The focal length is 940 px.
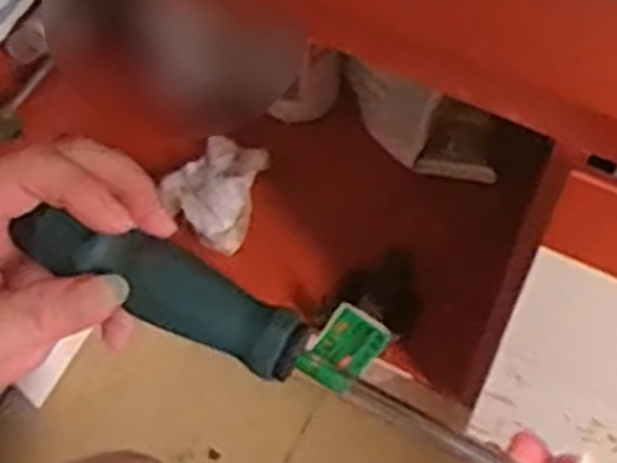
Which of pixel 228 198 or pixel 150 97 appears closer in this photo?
pixel 228 198

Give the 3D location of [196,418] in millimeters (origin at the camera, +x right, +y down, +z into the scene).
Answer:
(-122, 206, 1038)

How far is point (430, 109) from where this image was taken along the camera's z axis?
612 mm

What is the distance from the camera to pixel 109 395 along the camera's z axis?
41.30 inches

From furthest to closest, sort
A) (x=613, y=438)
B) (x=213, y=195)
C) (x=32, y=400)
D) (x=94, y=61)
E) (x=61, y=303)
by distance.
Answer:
1. (x=32, y=400)
2. (x=94, y=61)
3. (x=213, y=195)
4. (x=613, y=438)
5. (x=61, y=303)

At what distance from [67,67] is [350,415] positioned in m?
0.506

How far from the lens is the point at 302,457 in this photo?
1.006m

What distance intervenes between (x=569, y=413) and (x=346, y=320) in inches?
7.50

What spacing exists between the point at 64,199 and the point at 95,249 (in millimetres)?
21

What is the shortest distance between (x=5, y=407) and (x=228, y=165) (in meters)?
0.530

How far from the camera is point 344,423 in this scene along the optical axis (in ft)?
3.337

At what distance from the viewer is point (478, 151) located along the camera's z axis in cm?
63.8

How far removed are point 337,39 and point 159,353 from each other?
30.99 inches

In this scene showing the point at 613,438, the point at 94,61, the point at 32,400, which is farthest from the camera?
the point at 32,400

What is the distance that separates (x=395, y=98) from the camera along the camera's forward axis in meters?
0.628

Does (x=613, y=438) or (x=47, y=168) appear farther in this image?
(x=613, y=438)

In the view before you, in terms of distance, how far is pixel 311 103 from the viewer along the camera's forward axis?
2.175 feet

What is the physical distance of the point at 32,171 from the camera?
32.8cm

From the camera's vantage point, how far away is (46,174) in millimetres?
329

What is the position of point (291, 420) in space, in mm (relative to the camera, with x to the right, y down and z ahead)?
(-18, 206, 1027)

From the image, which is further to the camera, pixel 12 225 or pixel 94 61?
pixel 94 61

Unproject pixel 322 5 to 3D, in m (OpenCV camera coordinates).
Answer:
(0.005, -0.077, 0.319)

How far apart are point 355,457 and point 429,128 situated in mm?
489
